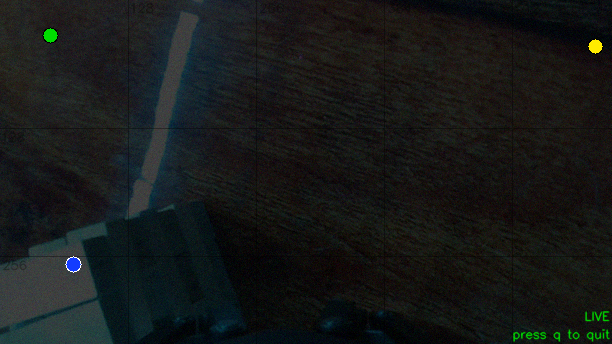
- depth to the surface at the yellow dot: 25.0 centimetres
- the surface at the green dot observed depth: 36.9 centimetres
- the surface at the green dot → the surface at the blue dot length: 19.9 centimetres
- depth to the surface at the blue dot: 23.9 centimetres
